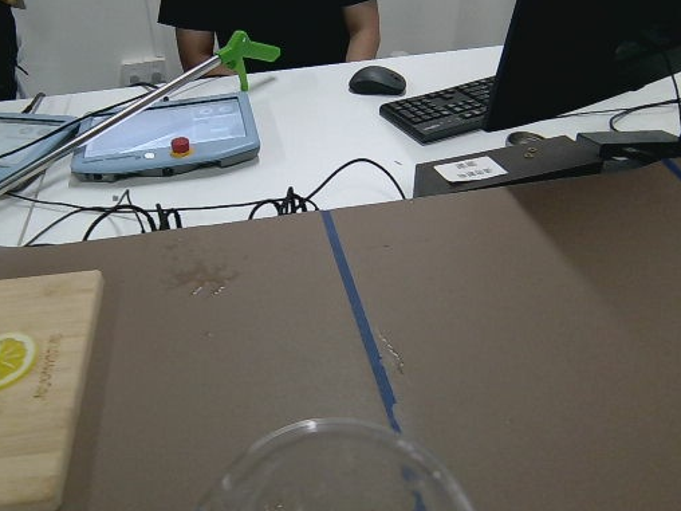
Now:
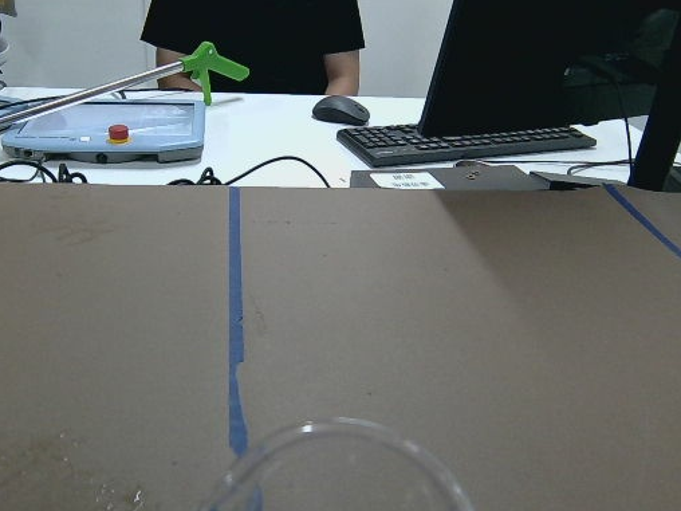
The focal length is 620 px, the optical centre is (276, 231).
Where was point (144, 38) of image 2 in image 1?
[161, 20]
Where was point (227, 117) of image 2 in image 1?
[268, 103]
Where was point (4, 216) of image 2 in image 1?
[134, 275]
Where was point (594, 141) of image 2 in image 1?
hidden
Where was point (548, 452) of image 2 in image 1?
[671, 458]
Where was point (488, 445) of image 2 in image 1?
[620, 458]
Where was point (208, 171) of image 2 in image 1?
[290, 188]
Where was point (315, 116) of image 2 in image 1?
[352, 89]
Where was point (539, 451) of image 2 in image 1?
[663, 457]
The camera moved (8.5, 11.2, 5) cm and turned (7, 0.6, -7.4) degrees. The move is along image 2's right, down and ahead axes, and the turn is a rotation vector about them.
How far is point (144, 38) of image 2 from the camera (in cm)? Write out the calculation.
Same point in image 1: (161, 20)
Lens distortion: small
With the camera's turn undone = (161, 20) rotated by (-7, -0.6, 7.4) degrees = (181, 88)
Parallax in y = 88 - 38 = 50 px
Pixels from centre = 88 - 231 = -143 px
Depth = (focal length * move down - pixels from centre * move ahead) / parallax = (620 * 11.2 - (-143) * 5) / 50 = (6944 - (-715)) / 50 = 7659 / 50 = 153.2 cm
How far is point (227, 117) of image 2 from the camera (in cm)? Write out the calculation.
Same point in image 1: (268, 103)
Lens distortion: small
With the camera's turn undone = (268, 103) rotated by (-7, -0.6, 7.4) degrees = (273, 180)
Parallax in y = 180 - 117 = 63 px
Pixels from centre = 180 - 231 = -51 px
Depth = (focal length * move down - pixels from centre * move ahead) / parallax = (620 * 11.2 - (-51) * 5) / 63 = (6944 - (-255)) / 63 = 7199 / 63 = 114.3 cm
